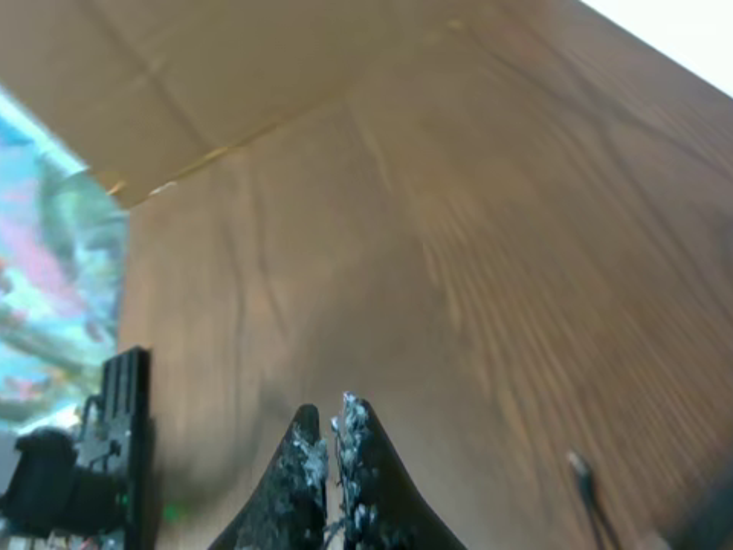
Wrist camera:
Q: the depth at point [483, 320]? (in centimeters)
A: 50.1 centimeters
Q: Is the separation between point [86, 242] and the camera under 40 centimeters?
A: No
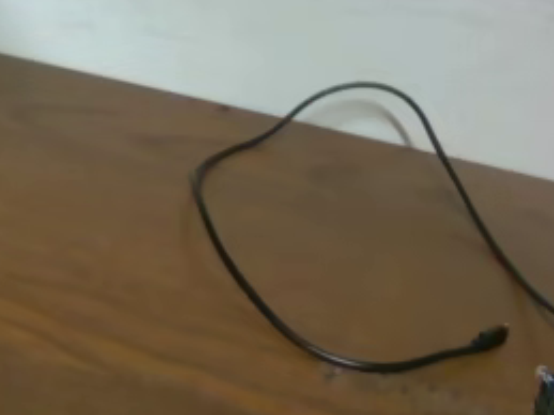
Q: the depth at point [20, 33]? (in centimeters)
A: 60.8 centimeters
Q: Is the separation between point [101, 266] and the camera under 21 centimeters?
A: No
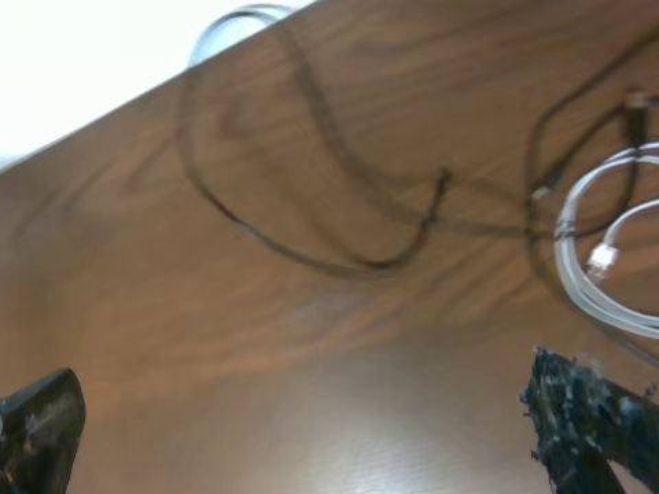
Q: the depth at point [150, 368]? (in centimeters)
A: 48.0 centimeters
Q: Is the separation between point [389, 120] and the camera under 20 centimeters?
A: No
